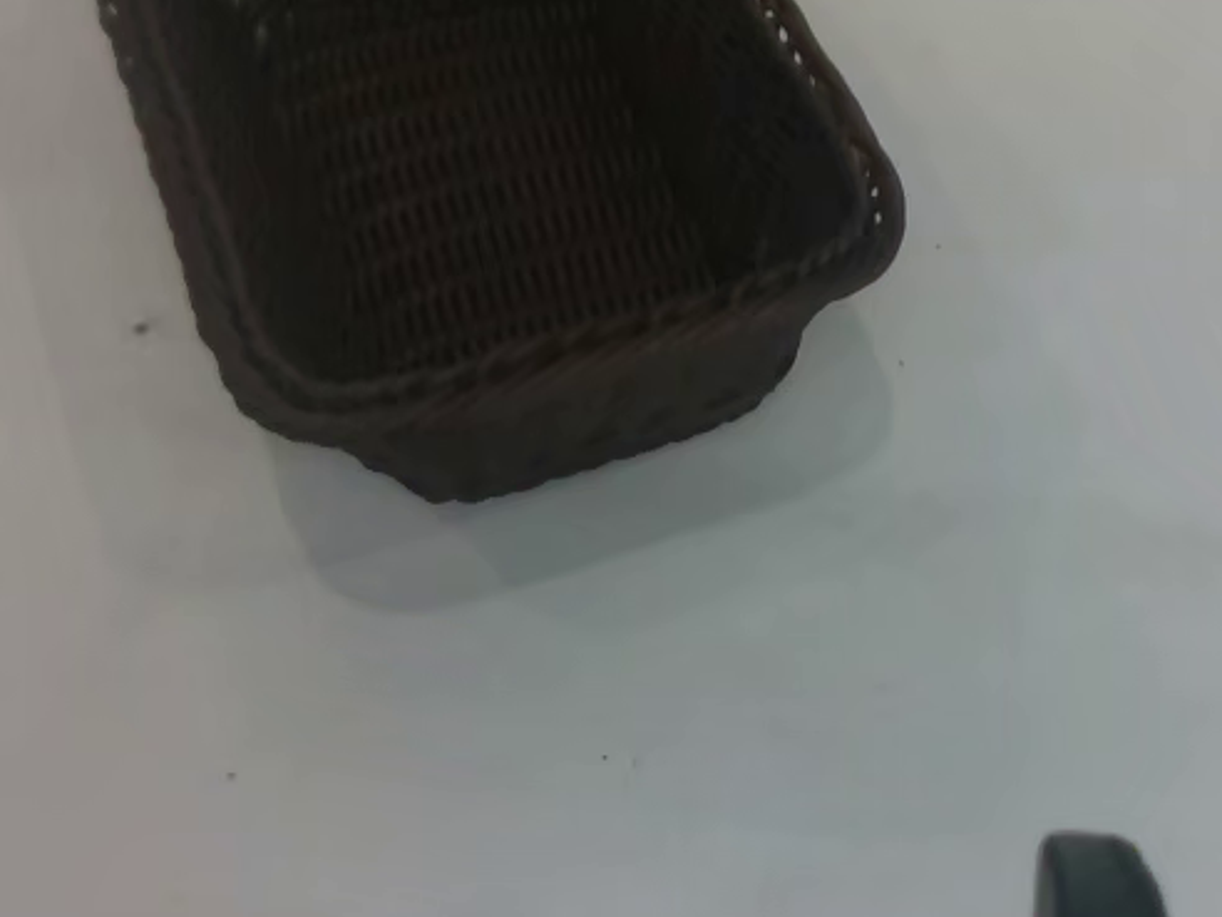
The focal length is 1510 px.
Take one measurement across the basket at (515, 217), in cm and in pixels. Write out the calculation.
True size ≈ 20.0 cm
Edge pixels: (172, 228), (902, 228)
Size in pixels = 902 − 172 = 730 px
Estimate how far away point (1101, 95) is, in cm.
61.0
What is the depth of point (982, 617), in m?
0.49
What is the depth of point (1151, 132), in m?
0.60
